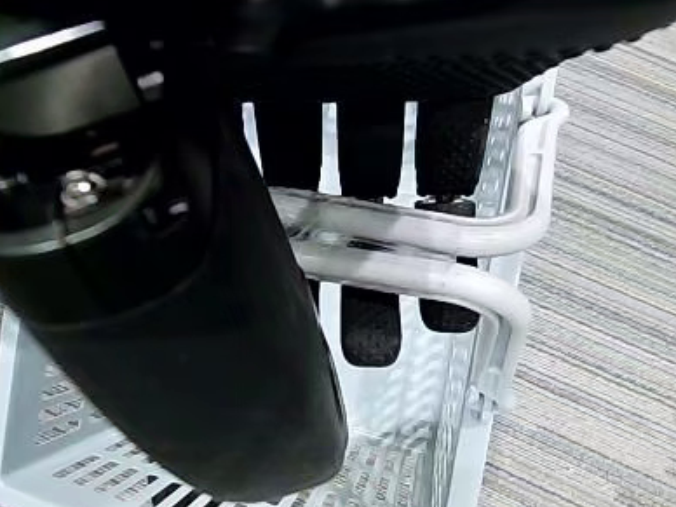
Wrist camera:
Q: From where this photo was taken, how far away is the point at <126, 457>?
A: Estimated at 31.7 cm.
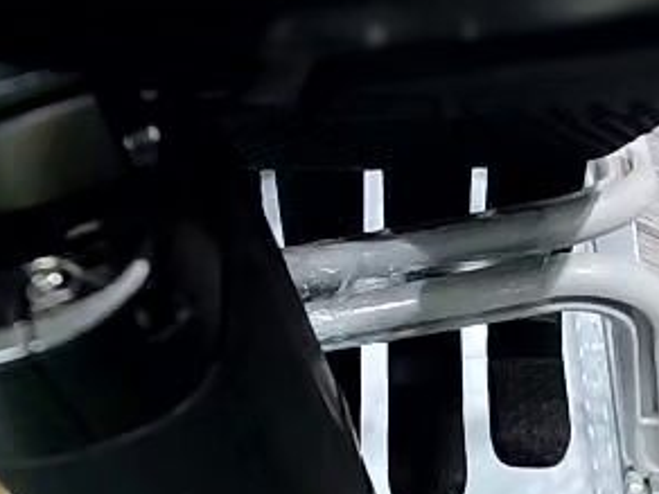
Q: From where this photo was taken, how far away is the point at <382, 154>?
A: Estimated at 7.4 cm.
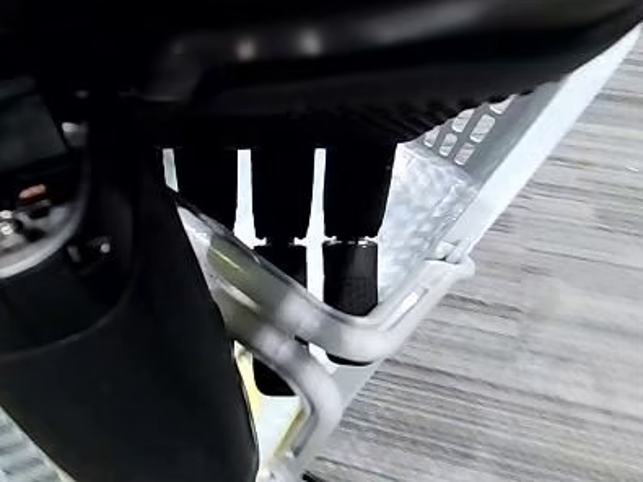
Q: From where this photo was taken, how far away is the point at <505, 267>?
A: Estimated at 67.7 cm.
